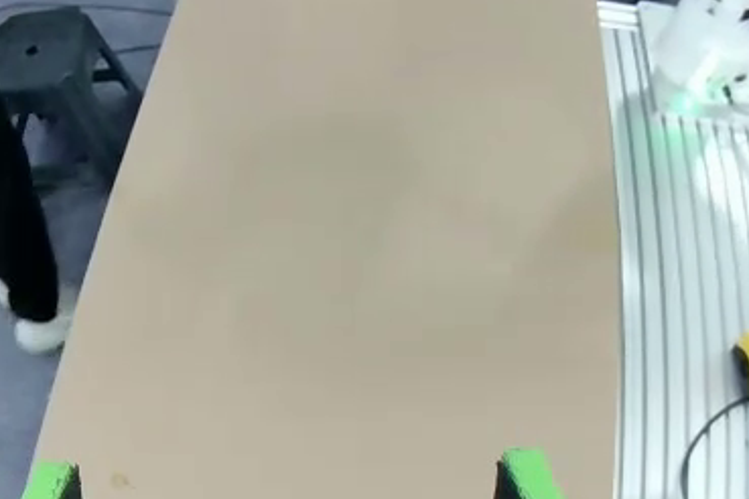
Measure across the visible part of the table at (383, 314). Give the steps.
True span ≈ 60.2 cm
Endpoints: (79, 313), (620, 316)
Span in pixels = √((620 − 79)² + (316 − 313)²) = 541 px
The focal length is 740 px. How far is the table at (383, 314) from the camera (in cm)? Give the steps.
Depth = focal length × true span ÷ span in pixels = 740 × 60.2 ÷ 541 = 82.3 cm
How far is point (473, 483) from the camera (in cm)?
68.7
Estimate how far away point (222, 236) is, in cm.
83.6
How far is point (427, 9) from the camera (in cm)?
95.5
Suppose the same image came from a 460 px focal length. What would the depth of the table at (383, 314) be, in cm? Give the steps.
Depth = focal length × true span ÷ span in pixels = 460 × 60.2 ÷ 541 = 51.2 cm
